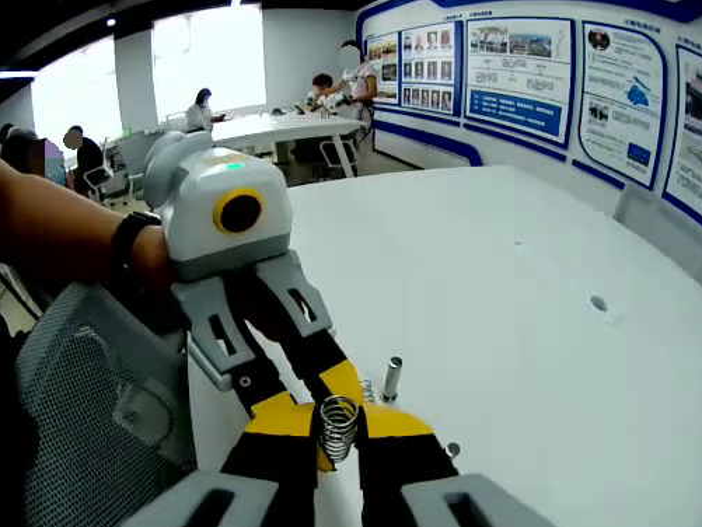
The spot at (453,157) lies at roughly 2.991 m from the camera.
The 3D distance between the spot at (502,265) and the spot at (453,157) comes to 2.921 m.
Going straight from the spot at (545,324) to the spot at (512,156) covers 2.467 m.
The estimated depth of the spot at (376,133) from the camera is 4.340 m.
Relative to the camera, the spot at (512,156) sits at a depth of 2.245 m.
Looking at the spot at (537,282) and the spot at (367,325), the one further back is the spot at (537,282).
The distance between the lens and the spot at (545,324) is 0.344 m.
